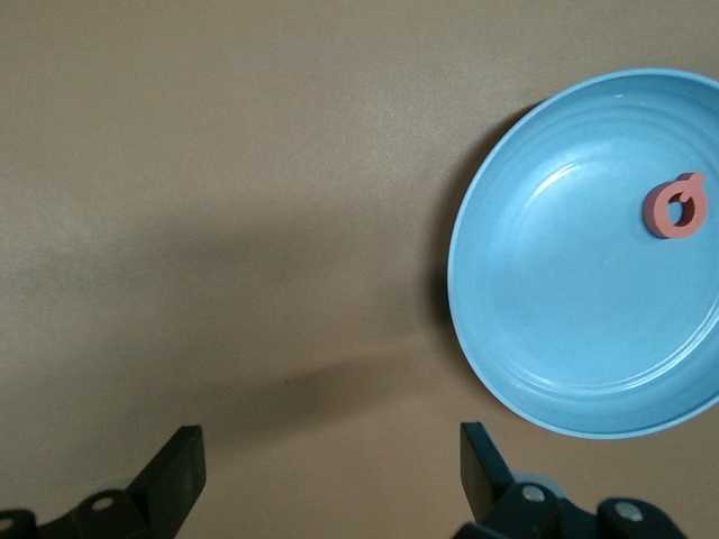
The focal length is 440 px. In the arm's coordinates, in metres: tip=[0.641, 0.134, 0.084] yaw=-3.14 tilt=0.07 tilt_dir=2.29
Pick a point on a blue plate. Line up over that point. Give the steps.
Blue plate: pixel (585, 314)
Going straight down, the gripper lands at: (334, 350)
Error right in the image ~ 0.146 m
Error up in the image ~ 0.018 m
Image right, in the arm's axes = (cos(yaw), sin(yaw)) = (cos(-3.14), sin(-3.14)) = (-1.000, -0.002)
Image up, in the arm's axes = (-sin(yaw), cos(yaw)) = (0.002, -1.000)
Move = error right * image right + error up * image up = 0.146 * (-1.000, -0.002) + 0.018 * (0.002, -1.000) = (-0.146, -0.018) m
Goal = tip + move = (0.641, 0.134) + (-0.146, -0.018) = (0.495, 0.116) m
Length of the move = sqrt((-0.146)**2 + (-0.018)**2) = 0.147 m
Already lined up (within 0.02 m)? 0.147 >= 0.02, so no
